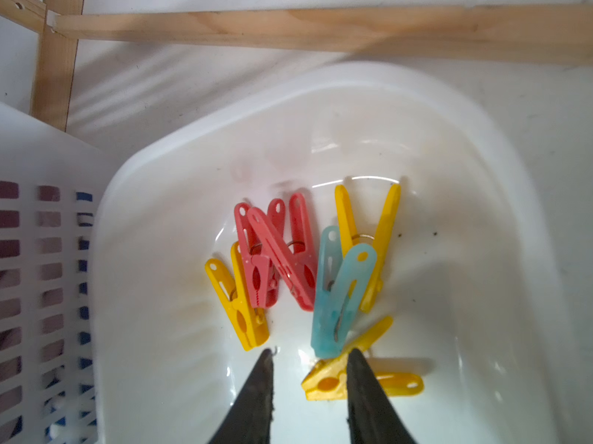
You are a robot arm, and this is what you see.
Could you tell me how far apart point (270, 392) and point (290, 191) really are, in m? 0.086 m
Estimate how far from the lens point (290, 191) is. Answer in m. 0.135 m
what depth is point (108, 420) at
Answer in m. 0.106 m
